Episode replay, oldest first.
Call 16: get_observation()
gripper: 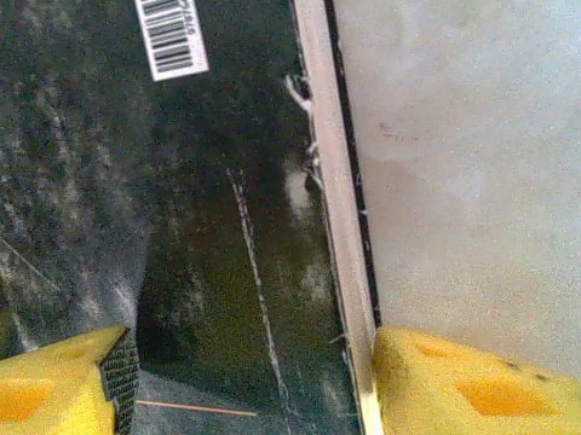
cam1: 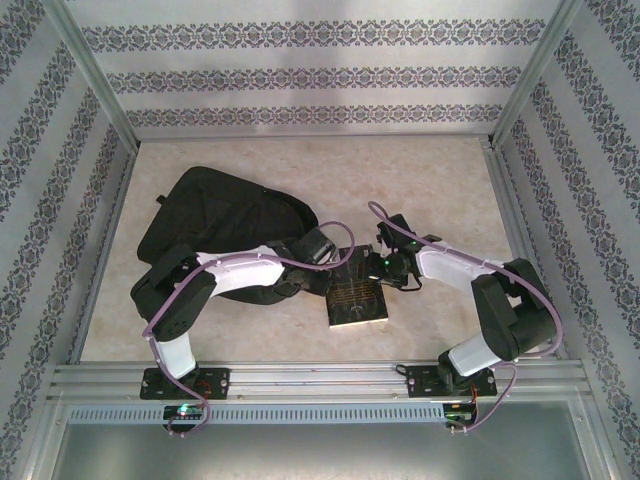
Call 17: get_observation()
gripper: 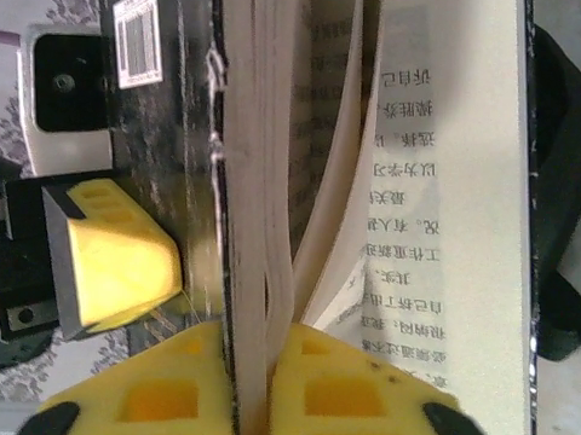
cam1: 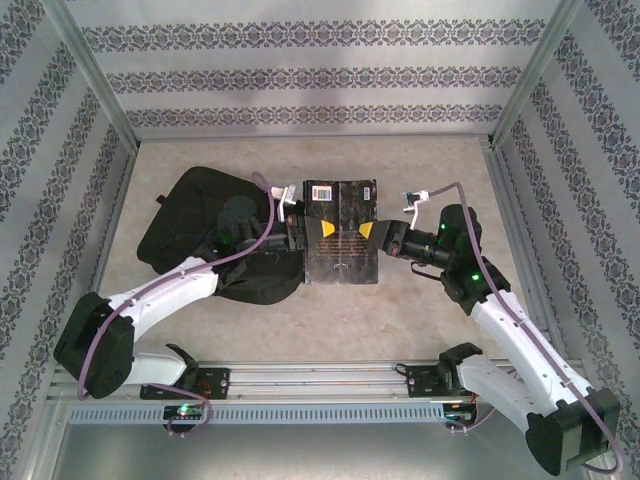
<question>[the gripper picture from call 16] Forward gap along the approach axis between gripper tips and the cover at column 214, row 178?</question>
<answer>About 11 millimeters.</answer>
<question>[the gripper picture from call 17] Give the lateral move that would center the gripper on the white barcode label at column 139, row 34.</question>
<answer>Left 33 millimeters.</answer>
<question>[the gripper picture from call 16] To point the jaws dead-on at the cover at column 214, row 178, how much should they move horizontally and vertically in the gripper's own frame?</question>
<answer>Left 7 millimeters, up 32 millimeters.</answer>
